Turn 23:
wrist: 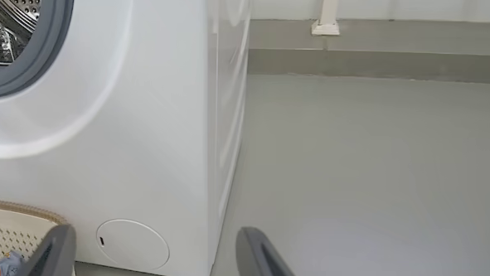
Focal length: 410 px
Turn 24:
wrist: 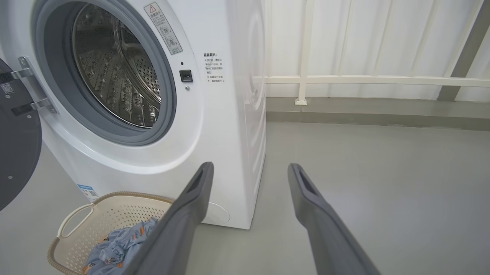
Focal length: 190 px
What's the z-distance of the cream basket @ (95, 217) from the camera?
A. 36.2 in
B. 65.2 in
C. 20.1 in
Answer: C. 20.1 in
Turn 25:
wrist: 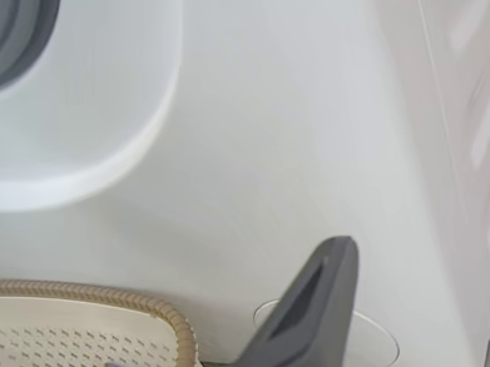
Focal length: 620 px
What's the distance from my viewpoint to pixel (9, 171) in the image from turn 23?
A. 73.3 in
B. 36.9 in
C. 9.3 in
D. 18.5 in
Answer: D. 18.5 in
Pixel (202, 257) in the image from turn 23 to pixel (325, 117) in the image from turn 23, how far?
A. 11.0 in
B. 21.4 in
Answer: B. 21.4 in
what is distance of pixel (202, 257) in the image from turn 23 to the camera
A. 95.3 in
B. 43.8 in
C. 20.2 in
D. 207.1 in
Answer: C. 20.2 in
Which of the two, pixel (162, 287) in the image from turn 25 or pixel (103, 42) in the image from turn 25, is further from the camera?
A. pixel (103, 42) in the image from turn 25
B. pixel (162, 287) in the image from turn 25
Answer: B. pixel (162, 287) in the image from turn 25
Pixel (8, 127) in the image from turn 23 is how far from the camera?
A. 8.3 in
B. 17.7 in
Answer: B. 17.7 in
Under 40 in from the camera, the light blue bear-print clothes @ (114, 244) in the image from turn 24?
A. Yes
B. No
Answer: A. Yes
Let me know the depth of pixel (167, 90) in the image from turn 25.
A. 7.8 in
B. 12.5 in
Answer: B. 12.5 in
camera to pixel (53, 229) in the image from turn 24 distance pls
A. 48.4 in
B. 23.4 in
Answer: B. 23.4 in
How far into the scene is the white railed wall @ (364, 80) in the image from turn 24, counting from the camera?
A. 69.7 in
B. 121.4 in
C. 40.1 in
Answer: C. 40.1 in
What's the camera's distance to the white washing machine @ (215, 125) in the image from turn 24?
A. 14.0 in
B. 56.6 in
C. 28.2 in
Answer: A. 14.0 in
